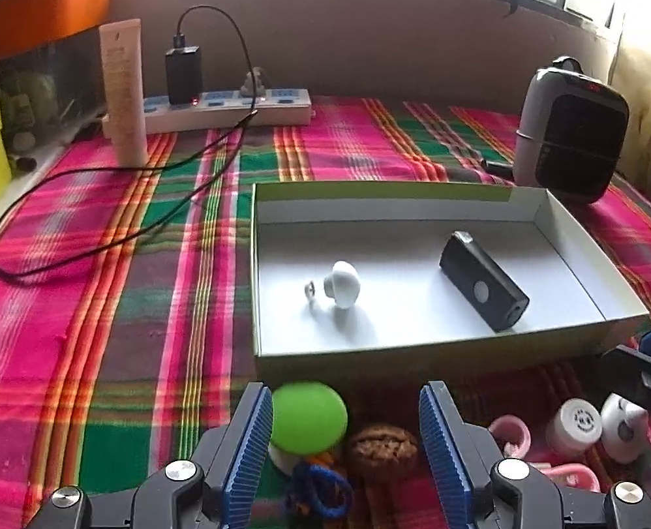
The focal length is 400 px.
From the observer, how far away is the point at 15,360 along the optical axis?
18.3cm

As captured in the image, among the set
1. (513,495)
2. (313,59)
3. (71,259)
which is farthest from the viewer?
(313,59)

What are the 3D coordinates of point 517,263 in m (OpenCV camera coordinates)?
(0.142, -0.002, 0.275)

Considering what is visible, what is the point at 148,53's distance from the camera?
0.530m

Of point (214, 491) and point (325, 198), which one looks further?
point (325, 198)

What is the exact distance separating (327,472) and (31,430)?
155 millimetres

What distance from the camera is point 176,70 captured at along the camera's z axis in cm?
40.8

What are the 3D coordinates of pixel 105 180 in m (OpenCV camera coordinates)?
(-0.210, -0.083, 0.339)

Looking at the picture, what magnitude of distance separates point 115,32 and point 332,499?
1.255 ft

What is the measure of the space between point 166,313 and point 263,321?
60 mm

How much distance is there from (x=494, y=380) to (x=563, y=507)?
0.468 feet

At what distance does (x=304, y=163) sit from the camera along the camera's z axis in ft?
1.207

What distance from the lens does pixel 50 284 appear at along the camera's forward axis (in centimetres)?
23.3

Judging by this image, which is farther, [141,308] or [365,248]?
[365,248]

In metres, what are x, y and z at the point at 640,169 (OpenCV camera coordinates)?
(0.672, -0.220, 0.654)

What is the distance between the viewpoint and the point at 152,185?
33.2cm

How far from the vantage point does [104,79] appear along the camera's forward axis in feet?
1.005

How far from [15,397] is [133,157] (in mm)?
253

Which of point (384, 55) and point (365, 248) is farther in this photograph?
point (384, 55)

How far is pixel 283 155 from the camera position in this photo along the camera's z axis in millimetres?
379

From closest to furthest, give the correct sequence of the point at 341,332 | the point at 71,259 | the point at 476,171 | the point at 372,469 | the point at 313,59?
the point at 372,469, the point at 341,332, the point at 71,259, the point at 476,171, the point at 313,59

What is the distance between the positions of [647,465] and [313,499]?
0.187m

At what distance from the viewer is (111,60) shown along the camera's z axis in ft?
0.962
